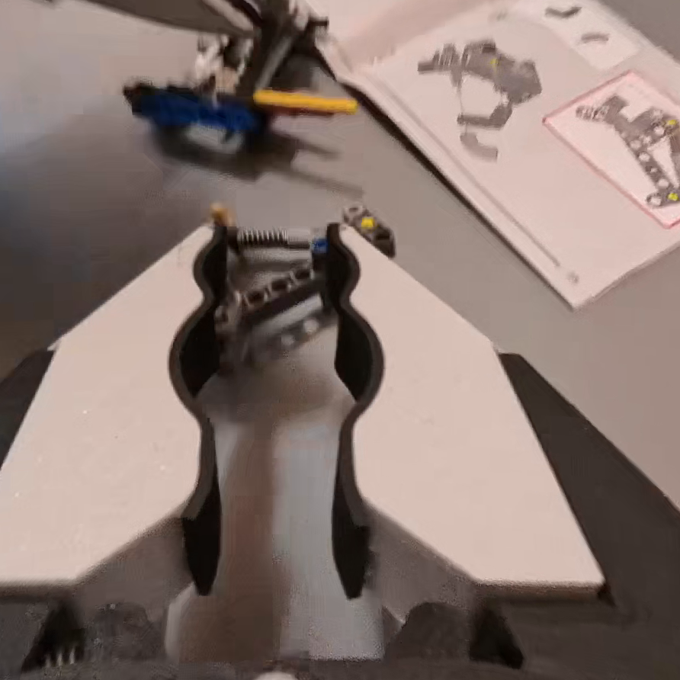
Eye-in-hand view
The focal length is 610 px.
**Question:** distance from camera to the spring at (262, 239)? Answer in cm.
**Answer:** 20.3

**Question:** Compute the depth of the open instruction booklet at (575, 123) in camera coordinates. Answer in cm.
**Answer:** 23.0

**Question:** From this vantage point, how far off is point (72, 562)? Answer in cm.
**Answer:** 6.4

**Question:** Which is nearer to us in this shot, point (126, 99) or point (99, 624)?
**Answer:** point (99, 624)

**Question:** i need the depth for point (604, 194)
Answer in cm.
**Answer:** 21.6

